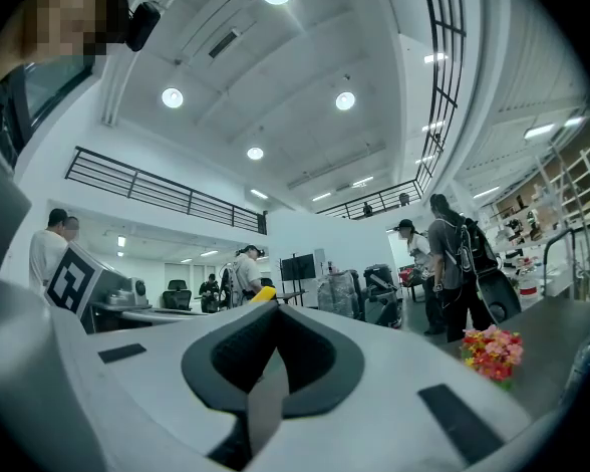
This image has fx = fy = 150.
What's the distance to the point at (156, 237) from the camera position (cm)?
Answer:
318.8 cm
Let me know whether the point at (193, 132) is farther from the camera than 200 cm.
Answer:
yes
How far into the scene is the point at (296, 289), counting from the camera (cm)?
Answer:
434.4 cm
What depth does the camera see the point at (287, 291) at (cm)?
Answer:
442.1 cm
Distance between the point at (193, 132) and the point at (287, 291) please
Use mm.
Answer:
5797 mm
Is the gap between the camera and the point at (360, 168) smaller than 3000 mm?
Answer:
no
